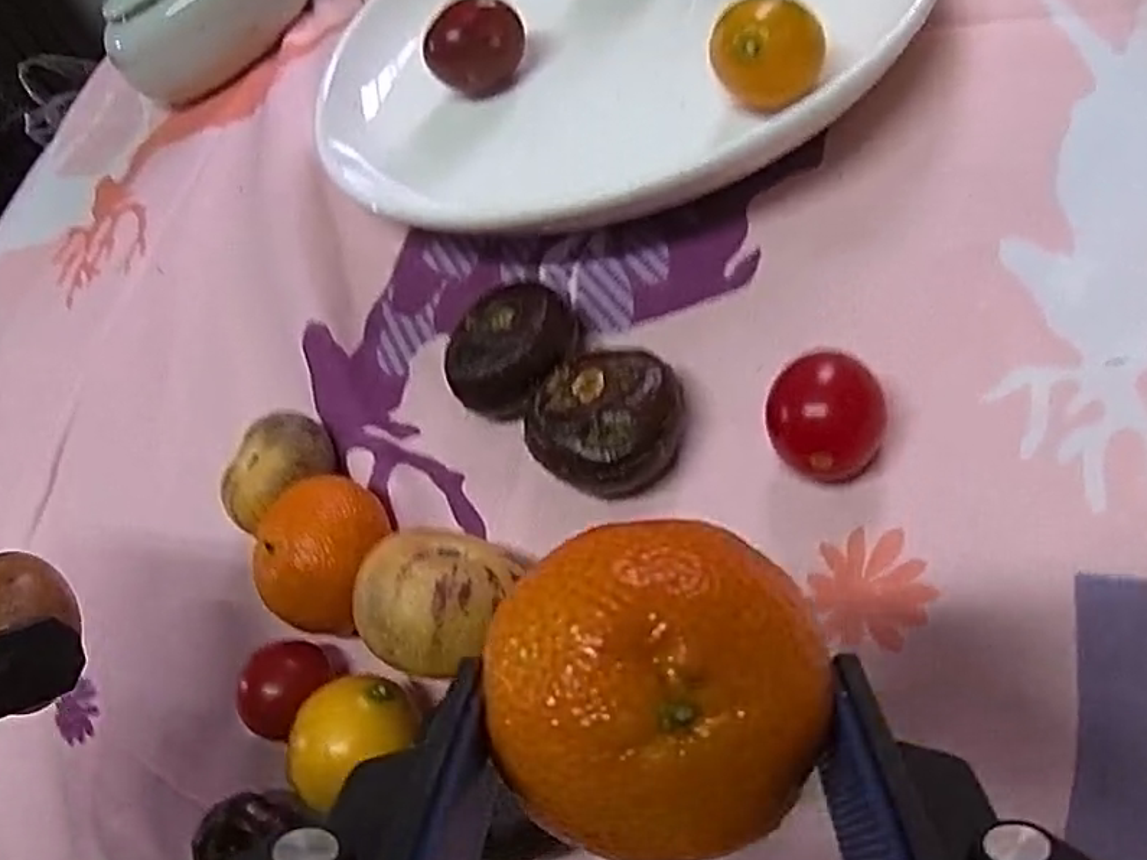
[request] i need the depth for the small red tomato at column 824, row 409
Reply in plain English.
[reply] Around 209mm.
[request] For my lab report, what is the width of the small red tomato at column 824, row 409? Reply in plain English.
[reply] roughly 31mm
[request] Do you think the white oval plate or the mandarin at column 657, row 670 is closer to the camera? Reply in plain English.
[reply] The mandarin is the nearer one.
